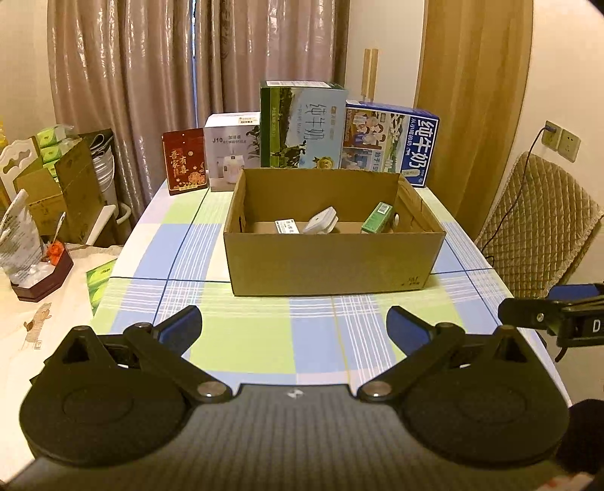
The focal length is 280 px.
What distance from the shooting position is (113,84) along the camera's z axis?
1.168 metres

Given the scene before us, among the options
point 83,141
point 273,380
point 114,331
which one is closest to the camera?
point 273,380

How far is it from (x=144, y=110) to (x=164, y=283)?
1365 millimetres

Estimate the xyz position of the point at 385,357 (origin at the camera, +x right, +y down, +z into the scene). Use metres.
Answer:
(0.132, 0.173, 0.367)

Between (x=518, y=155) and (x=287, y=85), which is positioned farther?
(x=518, y=155)

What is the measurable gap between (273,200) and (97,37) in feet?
5.177

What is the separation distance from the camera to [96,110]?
1299 mm

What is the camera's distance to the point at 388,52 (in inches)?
32.72

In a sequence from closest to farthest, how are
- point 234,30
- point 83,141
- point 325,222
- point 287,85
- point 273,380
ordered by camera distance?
1. point 273,380
2. point 325,222
3. point 287,85
4. point 83,141
5. point 234,30

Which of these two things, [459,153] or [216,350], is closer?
[216,350]

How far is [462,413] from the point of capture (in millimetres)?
44

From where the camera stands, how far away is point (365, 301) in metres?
0.457

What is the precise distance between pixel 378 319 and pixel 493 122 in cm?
88.6

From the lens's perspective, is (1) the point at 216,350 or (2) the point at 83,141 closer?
(1) the point at 216,350

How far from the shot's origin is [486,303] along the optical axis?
0.440 meters

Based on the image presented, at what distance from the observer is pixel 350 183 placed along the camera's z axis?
567 mm

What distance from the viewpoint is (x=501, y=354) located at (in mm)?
71

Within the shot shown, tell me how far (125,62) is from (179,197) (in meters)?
1.185

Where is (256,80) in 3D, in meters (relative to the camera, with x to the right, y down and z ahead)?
(-0.208, -0.874, 1.368)

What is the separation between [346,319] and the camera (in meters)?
0.428

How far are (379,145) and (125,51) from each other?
4.826ft

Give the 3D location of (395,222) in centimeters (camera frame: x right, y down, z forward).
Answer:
(22.5, -3.6, 59.7)

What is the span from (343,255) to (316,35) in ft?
4.626
